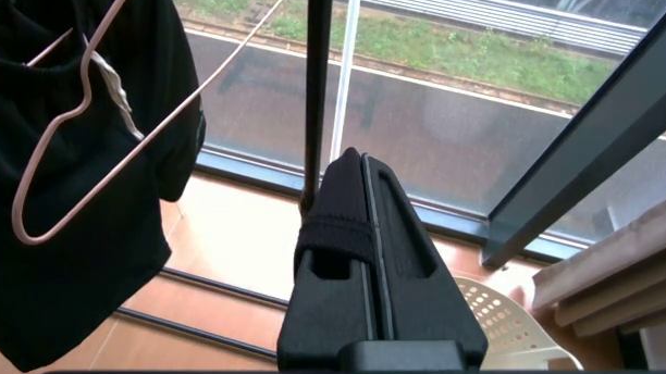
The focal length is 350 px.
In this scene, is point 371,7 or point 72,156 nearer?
point 72,156

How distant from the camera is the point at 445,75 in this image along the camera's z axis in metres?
0.951

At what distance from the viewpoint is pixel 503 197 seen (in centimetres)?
129.3

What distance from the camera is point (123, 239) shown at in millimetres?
547

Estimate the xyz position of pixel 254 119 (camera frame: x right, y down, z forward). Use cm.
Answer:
(-28.9, -25.0, 129.4)

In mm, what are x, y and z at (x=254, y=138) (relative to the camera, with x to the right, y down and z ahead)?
(-309, -190, 1384)

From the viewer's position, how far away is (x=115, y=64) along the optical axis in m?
0.498

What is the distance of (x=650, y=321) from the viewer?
1.106 m

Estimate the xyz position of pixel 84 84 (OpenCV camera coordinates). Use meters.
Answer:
(-0.298, -0.123, 0.415)

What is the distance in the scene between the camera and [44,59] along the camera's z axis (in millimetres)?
388

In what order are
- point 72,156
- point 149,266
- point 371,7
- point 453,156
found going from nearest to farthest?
point 72,156 → point 149,266 → point 371,7 → point 453,156

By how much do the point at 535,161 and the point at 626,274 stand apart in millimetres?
388

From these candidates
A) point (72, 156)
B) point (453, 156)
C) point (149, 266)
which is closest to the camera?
point (72, 156)

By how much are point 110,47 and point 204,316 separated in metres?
0.927

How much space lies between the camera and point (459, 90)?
976 mm

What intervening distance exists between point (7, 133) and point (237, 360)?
3.114ft

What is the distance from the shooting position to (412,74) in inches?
38.37

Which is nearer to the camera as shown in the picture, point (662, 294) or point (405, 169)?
point (662, 294)

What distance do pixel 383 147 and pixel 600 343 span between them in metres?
1.023

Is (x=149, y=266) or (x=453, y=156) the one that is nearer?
(x=149, y=266)

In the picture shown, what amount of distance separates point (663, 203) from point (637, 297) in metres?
0.311

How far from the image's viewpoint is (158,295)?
118.8 centimetres

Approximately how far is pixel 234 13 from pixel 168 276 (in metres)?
0.887
